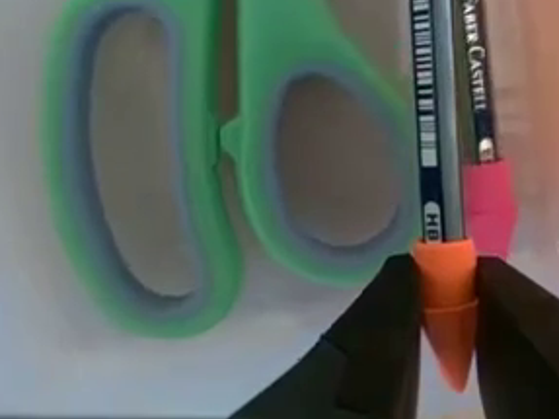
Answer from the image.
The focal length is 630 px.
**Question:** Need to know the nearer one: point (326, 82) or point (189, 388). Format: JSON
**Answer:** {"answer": "point (326, 82)"}

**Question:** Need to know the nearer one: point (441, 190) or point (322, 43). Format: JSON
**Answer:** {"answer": "point (441, 190)"}

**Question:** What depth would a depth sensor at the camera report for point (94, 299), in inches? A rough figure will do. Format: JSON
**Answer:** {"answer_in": 5}

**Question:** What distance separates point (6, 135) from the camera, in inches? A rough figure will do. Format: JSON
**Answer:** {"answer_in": 5}

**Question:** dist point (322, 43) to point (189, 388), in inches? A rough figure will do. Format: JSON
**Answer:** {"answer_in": 3}

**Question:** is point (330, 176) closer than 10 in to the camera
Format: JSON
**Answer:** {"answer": true}

